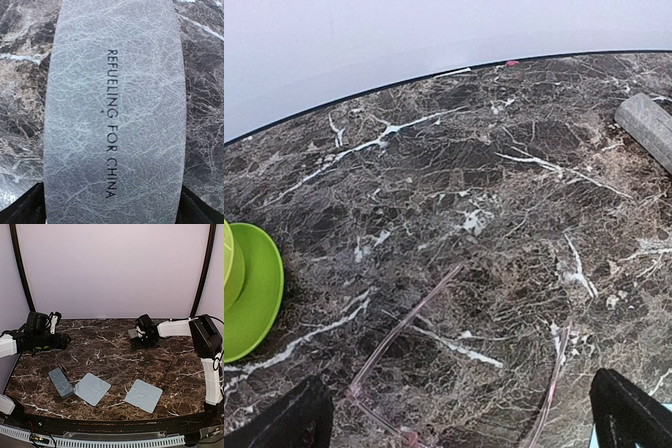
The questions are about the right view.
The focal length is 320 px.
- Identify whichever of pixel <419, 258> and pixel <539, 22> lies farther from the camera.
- Pixel <539, 22>
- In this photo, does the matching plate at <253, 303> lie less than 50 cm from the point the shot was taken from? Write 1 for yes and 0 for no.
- 1
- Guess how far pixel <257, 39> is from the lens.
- About 30.6 cm
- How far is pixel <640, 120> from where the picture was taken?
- About 35.2 cm
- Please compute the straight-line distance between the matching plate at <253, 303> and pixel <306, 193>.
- About 13.6 cm
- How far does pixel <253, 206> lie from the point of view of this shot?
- About 33.5 cm
